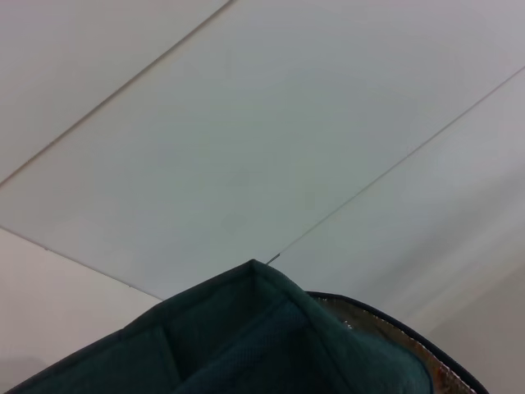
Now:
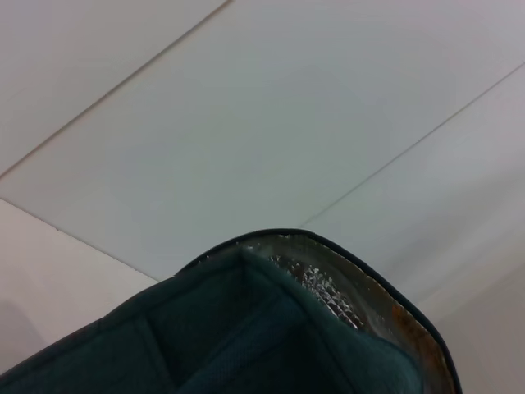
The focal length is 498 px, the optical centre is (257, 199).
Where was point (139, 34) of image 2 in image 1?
[132, 40]
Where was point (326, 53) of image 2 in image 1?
[329, 55]
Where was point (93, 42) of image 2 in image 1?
[84, 49]
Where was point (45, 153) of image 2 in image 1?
[36, 166]
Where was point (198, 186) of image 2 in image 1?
[199, 196]
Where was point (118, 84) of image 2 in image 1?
[112, 92]
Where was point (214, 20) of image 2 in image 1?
[212, 24]
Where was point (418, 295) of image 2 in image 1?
[424, 296]
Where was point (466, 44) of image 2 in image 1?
[474, 42]
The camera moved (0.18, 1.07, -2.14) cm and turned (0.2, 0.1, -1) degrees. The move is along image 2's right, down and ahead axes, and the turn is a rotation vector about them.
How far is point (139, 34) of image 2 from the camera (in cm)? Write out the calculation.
Same point in image 1: (132, 40)
Lens distortion: small
Corrected for the turn = (132, 40) rotated by (-0.2, -0.1, 1) degrees = (134, 40)
Disparity in y = 40 - 34 = 6 px, too small to triangulate
Depth by eye ~ 37.4 cm
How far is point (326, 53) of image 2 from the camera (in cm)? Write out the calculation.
Same point in image 1: (329, 55)
Lens distortion: small
Corrected for the turn = (329, 55) rotated by (-0.2, -0.1, 1) degrees = (331, 58)
Disparity in x = 331 - 326 = 5 px, too small to triangulate
Depth by eye ~ 48.3 cm
